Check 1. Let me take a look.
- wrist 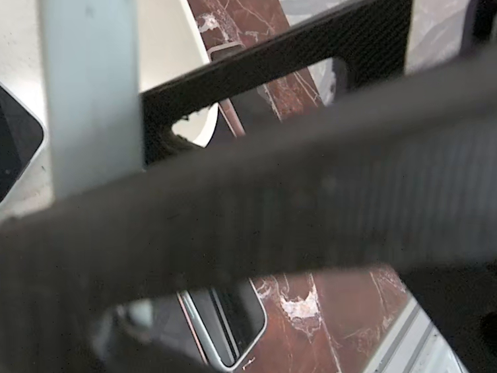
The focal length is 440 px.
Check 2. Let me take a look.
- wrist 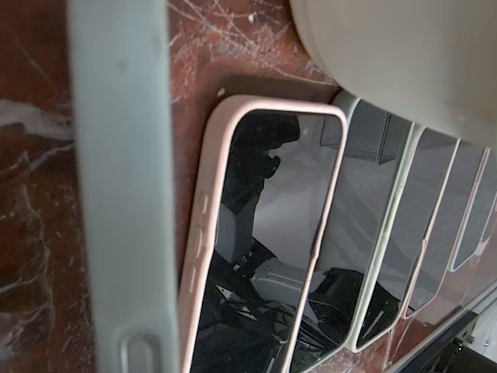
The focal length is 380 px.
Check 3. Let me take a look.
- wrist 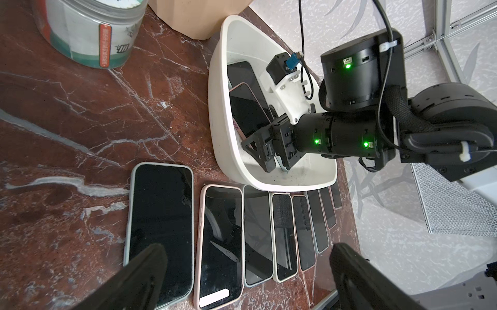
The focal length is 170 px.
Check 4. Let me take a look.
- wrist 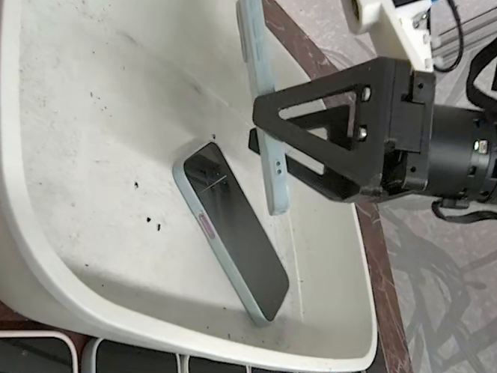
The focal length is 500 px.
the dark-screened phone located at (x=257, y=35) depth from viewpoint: 30.3 cm
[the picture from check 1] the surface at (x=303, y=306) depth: 46.8 cm
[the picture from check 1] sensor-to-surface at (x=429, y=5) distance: 62.3 cm
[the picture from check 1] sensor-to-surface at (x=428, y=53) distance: 63.8 cm
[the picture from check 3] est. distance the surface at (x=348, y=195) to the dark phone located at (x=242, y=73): 62.0 cm
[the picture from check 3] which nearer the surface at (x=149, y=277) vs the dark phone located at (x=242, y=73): the surface at (x=149, y=277)
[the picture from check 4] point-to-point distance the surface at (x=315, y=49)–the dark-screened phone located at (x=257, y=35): 54.8 cm
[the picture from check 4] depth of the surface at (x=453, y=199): 32.5 cm
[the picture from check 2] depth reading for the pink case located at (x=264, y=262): 16.9 cm
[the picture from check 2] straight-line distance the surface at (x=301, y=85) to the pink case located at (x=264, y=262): 7.1 cm
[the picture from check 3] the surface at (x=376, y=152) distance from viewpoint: 19.5 cm
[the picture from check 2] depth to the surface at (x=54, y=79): 8.8 cm
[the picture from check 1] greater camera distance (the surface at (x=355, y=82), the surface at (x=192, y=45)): the surface at (x=192, y=45)
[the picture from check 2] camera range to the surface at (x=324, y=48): 13.7 cm
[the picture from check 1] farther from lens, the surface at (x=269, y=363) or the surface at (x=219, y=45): the surface at (x=219, y=45)
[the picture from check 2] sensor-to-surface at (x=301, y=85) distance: 16.8 cm
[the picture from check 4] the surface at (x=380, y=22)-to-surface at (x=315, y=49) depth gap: 49.6 cm
